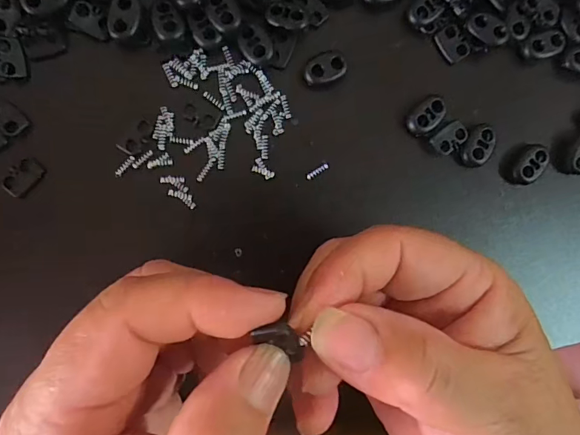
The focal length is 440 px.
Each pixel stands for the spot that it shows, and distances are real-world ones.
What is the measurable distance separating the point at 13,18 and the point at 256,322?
0.181 m

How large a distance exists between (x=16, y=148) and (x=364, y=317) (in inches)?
7.00

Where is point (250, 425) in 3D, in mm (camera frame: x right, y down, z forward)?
(-10, 52, 111)

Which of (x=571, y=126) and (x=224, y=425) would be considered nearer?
(x=224, y=425)

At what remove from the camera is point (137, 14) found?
0.196 meters

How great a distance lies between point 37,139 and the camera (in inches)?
8.11

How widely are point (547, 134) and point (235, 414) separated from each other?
21.1 centimetres

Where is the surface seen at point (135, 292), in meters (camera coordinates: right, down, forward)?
(-0.039, 0.019, 0.111)

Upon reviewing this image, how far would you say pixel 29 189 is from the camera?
20.0cm

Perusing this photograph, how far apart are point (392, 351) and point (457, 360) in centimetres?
1.8

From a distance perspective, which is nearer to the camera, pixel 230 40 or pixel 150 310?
pixel 150 310

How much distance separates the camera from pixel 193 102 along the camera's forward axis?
0.676 ft

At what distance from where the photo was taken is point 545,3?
0.712ft

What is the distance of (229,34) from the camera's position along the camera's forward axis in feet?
0.662

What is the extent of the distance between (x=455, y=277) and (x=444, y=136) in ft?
0.331

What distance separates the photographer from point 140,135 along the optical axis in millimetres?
203

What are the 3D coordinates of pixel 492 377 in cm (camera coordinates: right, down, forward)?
(5.6, 4.4, 12.3)

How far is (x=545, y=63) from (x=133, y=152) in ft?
0.704

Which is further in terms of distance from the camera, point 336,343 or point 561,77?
point 561,77

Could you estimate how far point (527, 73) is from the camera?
0.777 ft

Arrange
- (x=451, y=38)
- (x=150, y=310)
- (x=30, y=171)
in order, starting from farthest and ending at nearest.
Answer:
(x=451, y=38)
(x=30, y=171)
(x=150, y=310)

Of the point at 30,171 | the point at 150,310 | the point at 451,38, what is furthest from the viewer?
the point at 451,38

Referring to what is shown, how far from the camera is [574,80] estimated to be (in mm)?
230
